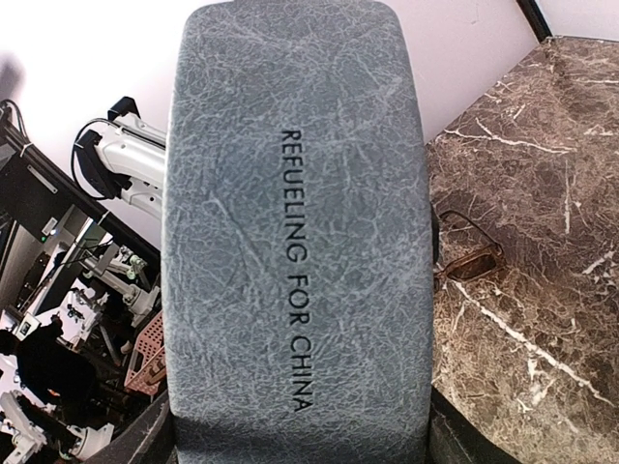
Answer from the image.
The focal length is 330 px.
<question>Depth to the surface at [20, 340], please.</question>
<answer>About 71.8 inches</answer>
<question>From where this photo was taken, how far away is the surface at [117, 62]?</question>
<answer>About 20.4 inches</answer>
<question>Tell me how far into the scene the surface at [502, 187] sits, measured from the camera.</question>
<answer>About 15.2 inches</answer>
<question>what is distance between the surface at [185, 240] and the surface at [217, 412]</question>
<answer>About 1.7 inches</answer>
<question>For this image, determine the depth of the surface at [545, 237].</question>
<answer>About 11.5 inches</answer>
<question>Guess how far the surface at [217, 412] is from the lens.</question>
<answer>About 2.7 inches</answer>
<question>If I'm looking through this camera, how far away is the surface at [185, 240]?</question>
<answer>About 2.9 inches</answer>
